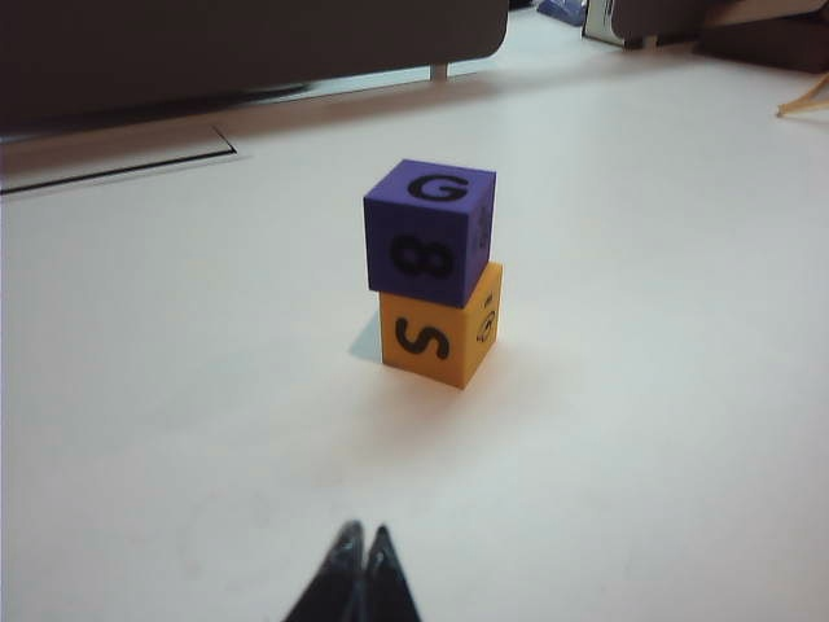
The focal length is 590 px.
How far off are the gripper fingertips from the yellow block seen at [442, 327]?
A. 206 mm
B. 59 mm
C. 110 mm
A

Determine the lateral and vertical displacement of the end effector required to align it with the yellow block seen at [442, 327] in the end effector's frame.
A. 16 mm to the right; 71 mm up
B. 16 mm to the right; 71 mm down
B

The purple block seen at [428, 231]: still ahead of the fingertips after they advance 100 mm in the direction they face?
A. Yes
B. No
A

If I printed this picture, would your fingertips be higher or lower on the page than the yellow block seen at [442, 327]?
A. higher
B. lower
B

